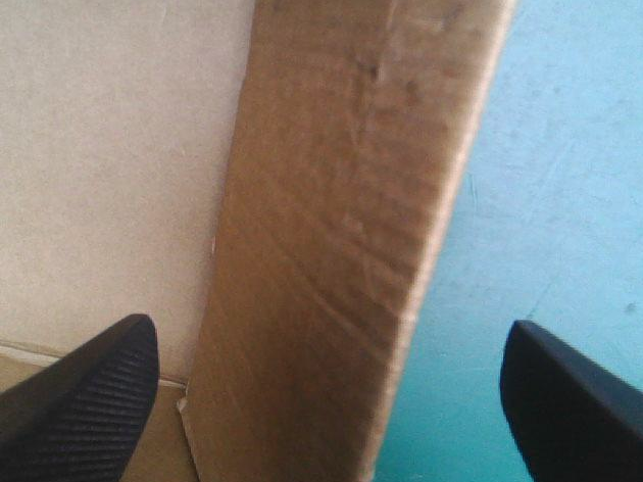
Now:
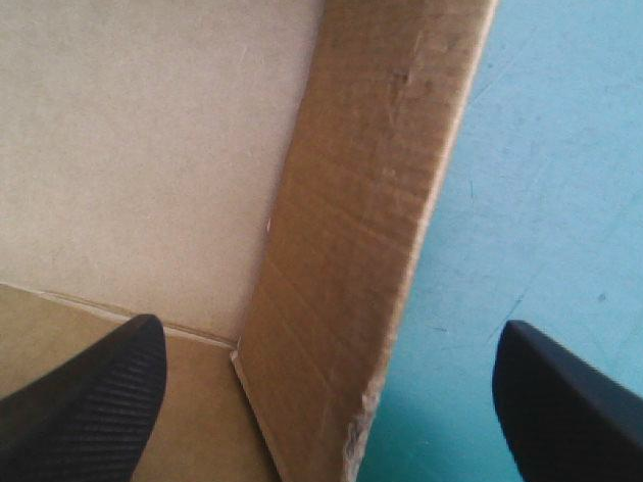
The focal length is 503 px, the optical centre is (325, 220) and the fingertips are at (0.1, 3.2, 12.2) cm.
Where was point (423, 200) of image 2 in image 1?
[407, 282]
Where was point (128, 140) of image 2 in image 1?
[22, 140]
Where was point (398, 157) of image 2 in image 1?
[366, 202]
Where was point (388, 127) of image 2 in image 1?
[350, 149]
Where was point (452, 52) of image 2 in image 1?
[453, 33]
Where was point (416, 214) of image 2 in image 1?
[398, 303]
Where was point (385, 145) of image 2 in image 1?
[346, 178]
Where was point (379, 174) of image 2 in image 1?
[339, 221]
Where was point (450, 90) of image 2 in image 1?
[450, 102]
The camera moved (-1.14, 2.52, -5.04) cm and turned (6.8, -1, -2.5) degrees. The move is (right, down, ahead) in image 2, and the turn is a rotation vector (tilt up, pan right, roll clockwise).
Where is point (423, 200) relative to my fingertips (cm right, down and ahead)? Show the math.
Same point in image 1: (407, 282)
Lens distortion: small
With the camera's turn undone = (407, 282) rotated by (-6.8, 1, 2.5) degrees = (414, 348)
Disparity in y = 348 - 200 = 148 px
Pixels from centre = 348 - 220 = 128 px
Depth = (focal length * move down - pixels from centre * move ahead) / disparity = (503 * 2.52 - 128 * (-5.04)) / 148 = (1267.56 - (-645.12)) / 148 = 1912.68 / 148 = 12.9 cm
Right of the camera = (x - centre x) * depth / focal length = (423 - 325) * 12.9 / 503 = 2.5 cm
Down from the camera = (y - centre y) * depth / focal length = (200 - 220) * 12.9 / 503 = -0.5 cm
From the fingertips = (right, down, depth) - fingertips = (2.5, -0.5, 12.9) - (0.1, 3.2, 12.2) = (2.4, -3.7, 0.7) cm
If I closed now, would that point be between the fingertips? no
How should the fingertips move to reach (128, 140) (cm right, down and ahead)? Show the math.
Same point in image 1: (22, 140)
Lens distortion: small
With the camera's turn undone = (22, 140) rotated by (-6.8, 1, 2.5) degrees = (40, 188)
Disparity in x = 40 - 128 = -88 px
Pixels from centre = 40 - 325 = -285 px
Depth = (focal length * move right - pixels from centre * move ahead) / disparity = (503 * (-1.14) - (-285) * (-5.04)) / (-88) = (-573.42 - 1436.4) / (-88) = -2009.82 / (-88) = 22.8 cm
Right of the camera = (x - centre x) * depth / focal length = (128 - 325) * 22.8 / 503 = -8.9 cm
Down from the camera = (y - centre y) * depth / focal length = (140 - 220) * 22.8 / 503 = -3.6 cm
From the fingertips = (right, down, depth) - fingertips = (-8.9, -3.6, 22.8) - (0.1, 3.2, 12.2) = (-9.0, -6.8, 10.6) cm
If I closed now, would that point be between the fingertips? no
